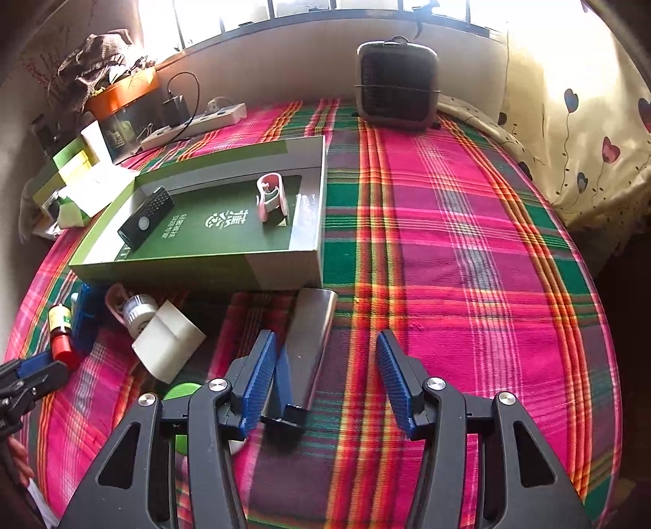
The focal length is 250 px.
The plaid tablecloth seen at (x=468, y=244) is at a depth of 16.2 centimetres.
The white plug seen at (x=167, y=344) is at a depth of 11.4 centimetres.
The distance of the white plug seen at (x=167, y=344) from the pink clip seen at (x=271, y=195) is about 13.5 centimetres.
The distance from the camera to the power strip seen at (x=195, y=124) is 38.8 centimetres.
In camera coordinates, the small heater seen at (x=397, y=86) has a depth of 25.6 centimetres.
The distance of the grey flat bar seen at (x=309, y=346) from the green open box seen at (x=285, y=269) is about 4.3 centimetres.
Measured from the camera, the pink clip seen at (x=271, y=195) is 19.2 centimetres away.
